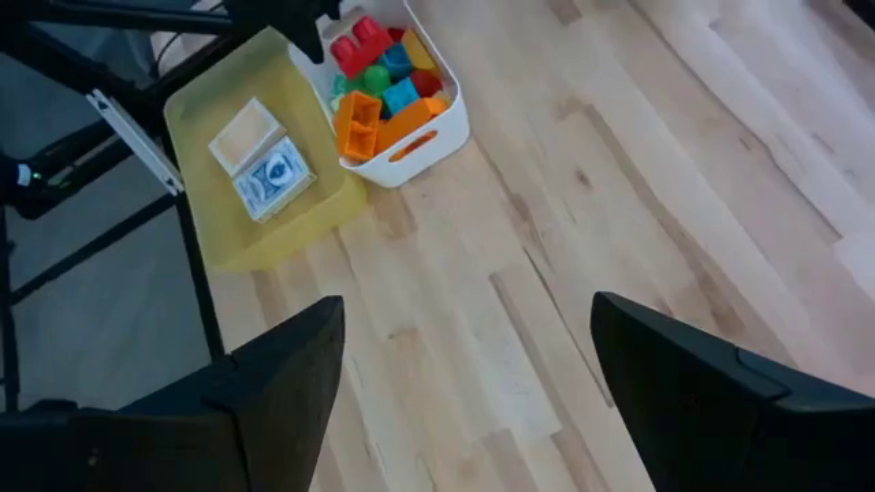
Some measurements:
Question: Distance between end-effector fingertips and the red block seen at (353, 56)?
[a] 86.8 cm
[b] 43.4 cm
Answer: [b]

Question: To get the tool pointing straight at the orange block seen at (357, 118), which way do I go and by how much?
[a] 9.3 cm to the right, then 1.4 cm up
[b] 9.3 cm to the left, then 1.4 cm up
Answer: [b]

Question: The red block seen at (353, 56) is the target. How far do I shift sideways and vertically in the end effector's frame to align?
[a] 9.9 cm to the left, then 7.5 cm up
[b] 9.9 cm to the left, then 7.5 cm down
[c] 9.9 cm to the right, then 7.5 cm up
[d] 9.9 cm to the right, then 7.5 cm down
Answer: [a]

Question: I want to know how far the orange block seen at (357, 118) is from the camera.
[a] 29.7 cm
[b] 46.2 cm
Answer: [b]

